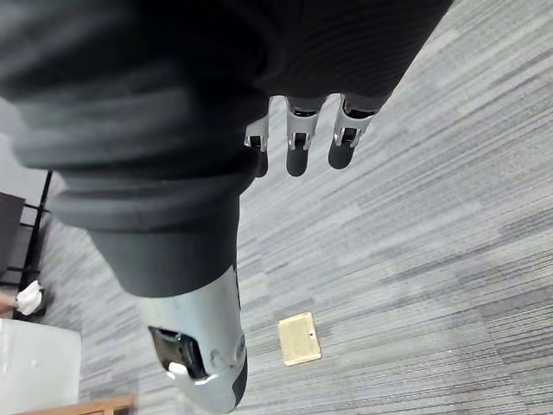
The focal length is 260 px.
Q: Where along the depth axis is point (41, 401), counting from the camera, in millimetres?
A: 1240
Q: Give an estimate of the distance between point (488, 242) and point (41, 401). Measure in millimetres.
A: 1869
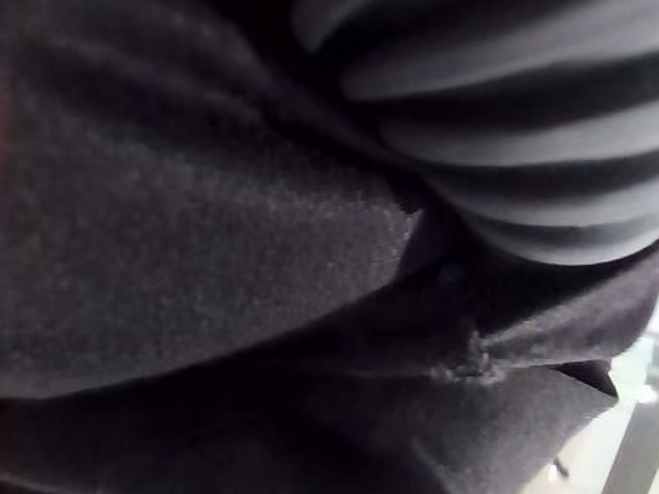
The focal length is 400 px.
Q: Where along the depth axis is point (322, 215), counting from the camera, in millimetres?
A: 65
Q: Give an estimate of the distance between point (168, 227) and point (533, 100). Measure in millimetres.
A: 53
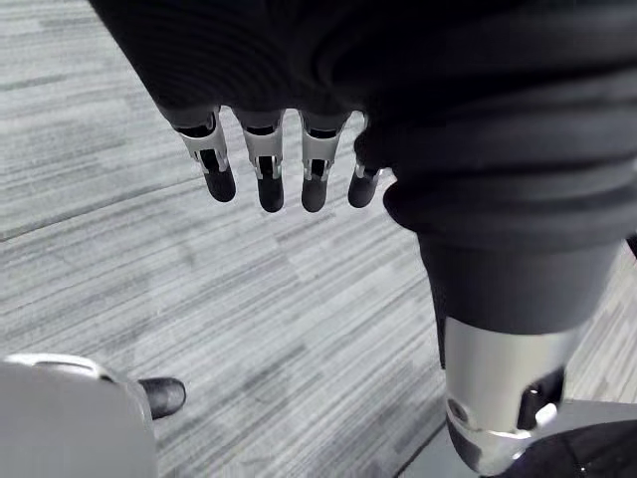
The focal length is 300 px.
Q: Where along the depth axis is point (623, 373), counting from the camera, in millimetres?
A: 1157
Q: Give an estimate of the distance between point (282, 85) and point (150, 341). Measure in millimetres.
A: 603
